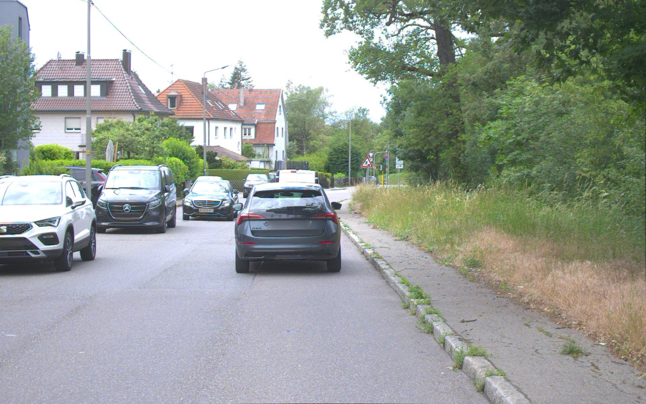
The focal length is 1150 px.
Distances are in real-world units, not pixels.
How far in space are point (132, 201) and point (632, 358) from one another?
76.3 feet

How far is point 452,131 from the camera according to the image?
48030 millimetres

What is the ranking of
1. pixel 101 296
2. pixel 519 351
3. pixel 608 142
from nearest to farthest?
pixel 519 351, pixel 101 296, pixel 608 142

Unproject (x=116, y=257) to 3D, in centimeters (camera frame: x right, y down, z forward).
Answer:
(-421, 122, 2380)

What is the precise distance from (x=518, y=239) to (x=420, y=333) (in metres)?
7.48

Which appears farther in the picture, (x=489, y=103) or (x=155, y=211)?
(x=489, y=103)

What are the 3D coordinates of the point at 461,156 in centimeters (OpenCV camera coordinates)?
(599, -174, 4917)

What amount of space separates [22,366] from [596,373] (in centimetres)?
481

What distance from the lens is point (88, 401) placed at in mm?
8236

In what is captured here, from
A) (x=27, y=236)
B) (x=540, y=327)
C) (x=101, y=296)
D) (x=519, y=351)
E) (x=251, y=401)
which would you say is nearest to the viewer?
(x=251, y=401)

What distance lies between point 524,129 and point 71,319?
23.9 meters

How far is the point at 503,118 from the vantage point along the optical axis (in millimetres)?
38046

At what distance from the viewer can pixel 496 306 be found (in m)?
13.7

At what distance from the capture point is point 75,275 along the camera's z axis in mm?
19102

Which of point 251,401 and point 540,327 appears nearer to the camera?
point 251,401

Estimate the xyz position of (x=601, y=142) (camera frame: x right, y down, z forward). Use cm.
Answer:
(691, -136, 2837)

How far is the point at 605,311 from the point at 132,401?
513cm

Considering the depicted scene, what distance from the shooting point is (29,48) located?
59.2m

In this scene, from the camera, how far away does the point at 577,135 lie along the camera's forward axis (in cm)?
2928

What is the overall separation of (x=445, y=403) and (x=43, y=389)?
3.01 m

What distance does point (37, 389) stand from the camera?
882 cm

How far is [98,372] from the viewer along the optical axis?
9537mm
